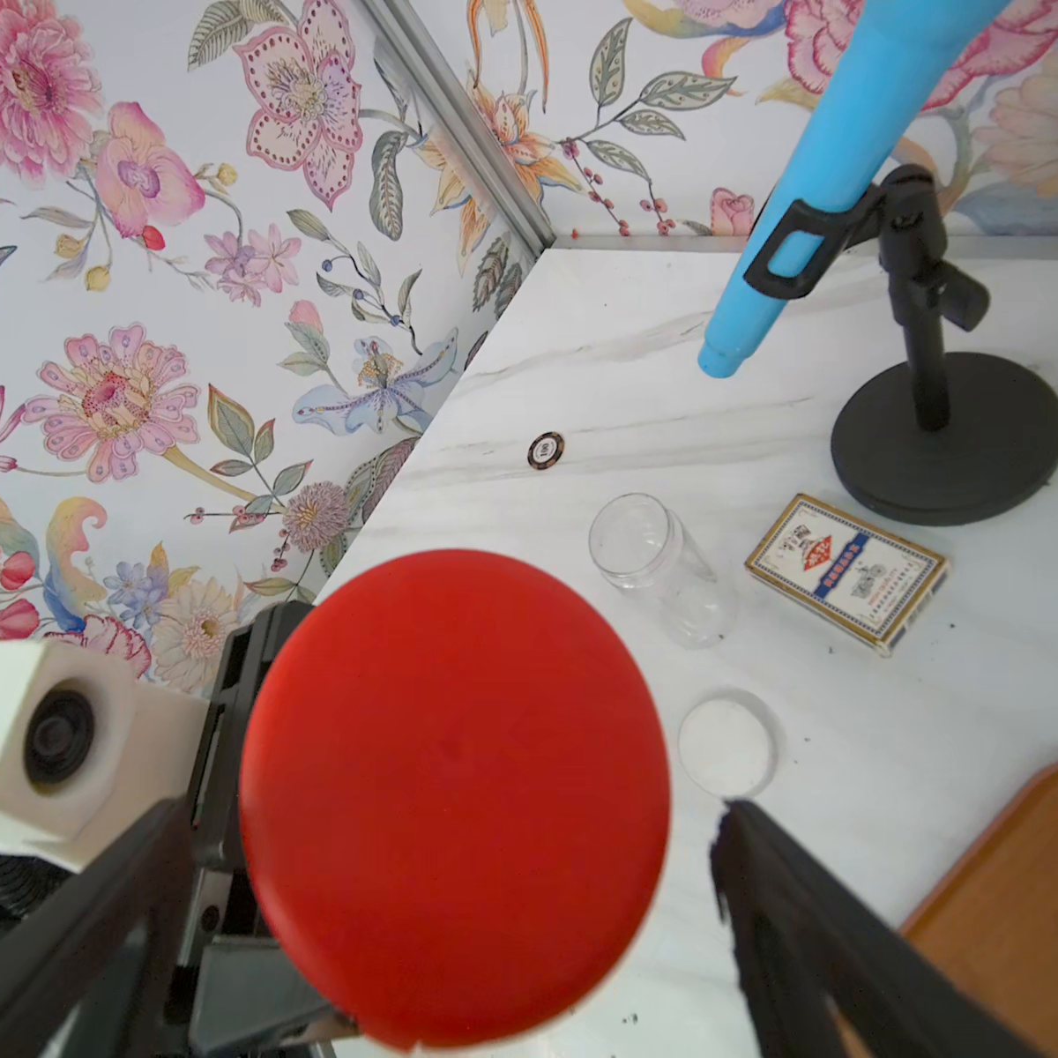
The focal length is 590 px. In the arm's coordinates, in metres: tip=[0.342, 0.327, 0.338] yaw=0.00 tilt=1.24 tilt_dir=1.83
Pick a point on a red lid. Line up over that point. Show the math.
Red lid: at (452, 795)
Where the gripper would land: (457, 844)
Gap right in the picture ≈ 0.009 m
Gap up in the picture ≈ 0.003 m
Picture right, in the arm's axes = (cos(yaw), sin(yaw)) = (cos(0.00), sin(0.00)) = (1.000, 0.000)
Picture up, in the arm's axes = (-sin(yaw), cos(yaw)) = (0.000, 1.000)
Move = gap right * picture right + gap up * picture up = 0.009 * (1.000, 0.000) + 0.003 * (0.000, 1.000) = (0.009, 0.003) m
Target = tip + move = (0.342, 0.327) + (0.009, 0.003) = (0.351, 0.330) m
Distance to move = sqrt(0.009^2 + 0.003^2) = 0.009 m
Lined up before moving (within 0.02 m)? 0.009 < 0.02, so yes
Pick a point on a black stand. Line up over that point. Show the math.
Black stand: at (946, 438)
Where the gripper would land: (457, 844)
Gap right in the picture ≈ 0.149 m
Gap up in the picture ≈ 0.237 m
Picture right, in the arm's axes = (cos(yaw), sin(yaw)) = (cos(0.00), sin(0.00)) = (1.000, 0.000)
Picture up, in the arm's axes = (-sin(yaw), cos(yaw)) = (0.000, 1.000)
Move = gap right * picture right + gap up * picture up = 0.149 * (1.000, 0.000) + 0.237 * (0.000, 1.000) = (0.149, 0.237) m
Target = tip + move = (0.342, 0.327) + (0.149, 0.237) = (0.491, 0.564) m
Distance to move = sqrt(0.149^2 + 0.237^2) = 0.280 m
Lined up before moving (within 0.02 m)? 0.280 >= 0.02, so no
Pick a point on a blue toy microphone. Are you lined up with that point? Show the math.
Blue toy microphone: at (809, 182)
Where the gripper would land: (457, 844)
Gap right in the picture ≈ 0.116 m
Gap up in the picture ≈ 0.238 m
Picture right, in the arm's axes = (cos(yaw), sin(yaw)) = (cos(0.00), sin(0.00)) = (1.000, 0.000)
Picture up, in the arm's axes = (-sin(yaw), cos(yaw)) = (0.000, 1.000)
Move = gap right * picture right + gap up * picture up = 0.116 * (1.000, 0.000) + 0.238 * (0.000, 1.000) = (0.116, 0.238) m
Target = tip + move = (0.342, 0.327) + (0.116, 0.238) = (0.458, 0.565) m
Distance to move = sqrt(0.116^2 + 0.238^2) = 0.265 m
Lined up (within 0.02 m)? 0.265 >= 0.02, so no
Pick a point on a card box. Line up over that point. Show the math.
Card box: at (845, 570)
Where the gripper would land: (457, 844)
Gap right in the picture ≈ 0.072 m
Gap up in the picture ≈ 0.181 m
Picture right, in the arm's axes = (cos(yaw), sin(yaw)) = (cos(0.00), sin(0.00)) = (1.000, 0.000)
Picture up, in the arm's axes = (-sin(yaw), cos(yaw)) = (0.000, 1.000)
Move = gap right * picture right + gap up * picture up = 0.072 * (1.000, 0.000) + 0.181 * (0.000, 1.000) = (0.072, 0.181) m
Target = tip + move = (0.342, 0.327) + (0.072, 0.181) = (0.414, 0.508) m
Distance to move = sqrt(0.072^2 + 0.181^2) = 0.195 m
Lined up before moving (within 0.02 m)? 0.195 >= 0.02, so no
